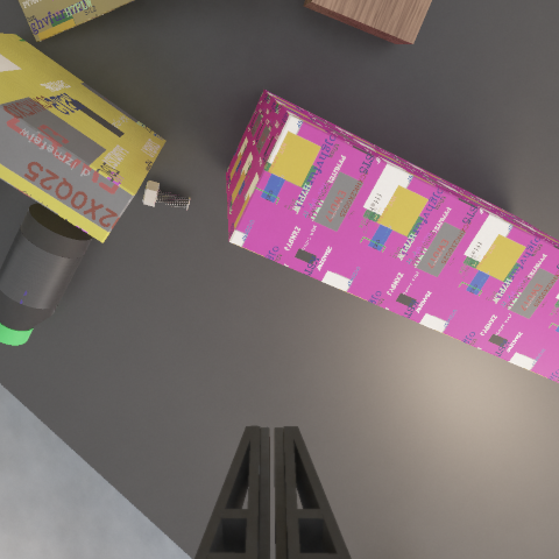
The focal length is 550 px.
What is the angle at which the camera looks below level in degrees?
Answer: 66
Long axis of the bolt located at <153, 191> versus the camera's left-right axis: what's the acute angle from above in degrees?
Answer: 18
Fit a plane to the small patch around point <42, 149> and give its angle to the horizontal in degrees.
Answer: 0
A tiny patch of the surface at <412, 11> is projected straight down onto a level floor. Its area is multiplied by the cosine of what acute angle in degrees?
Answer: 0
